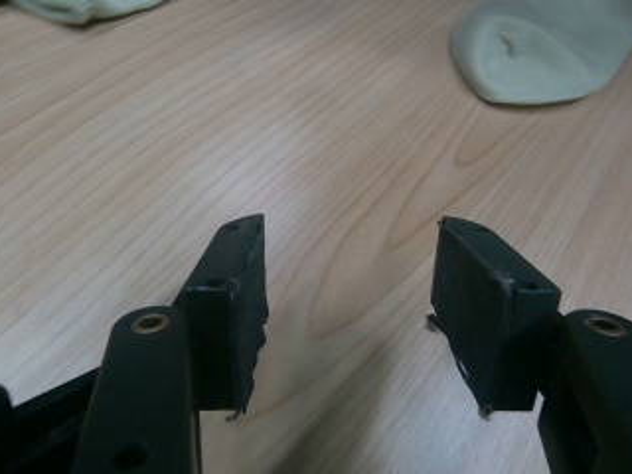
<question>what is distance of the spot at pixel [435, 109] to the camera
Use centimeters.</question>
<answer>17.7 centimeters.</answer>
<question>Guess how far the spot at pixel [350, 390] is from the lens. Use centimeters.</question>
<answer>11.1 centimeters.</answer>
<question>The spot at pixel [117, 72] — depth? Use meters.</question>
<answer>0.163 meters.</answer>
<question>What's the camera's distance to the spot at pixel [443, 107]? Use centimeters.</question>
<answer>17.8 centimeters.</answer>
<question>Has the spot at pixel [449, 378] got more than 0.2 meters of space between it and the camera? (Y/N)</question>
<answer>N.</answer>
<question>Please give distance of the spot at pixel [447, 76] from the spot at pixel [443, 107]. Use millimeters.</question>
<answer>22 millimeters.</answer>
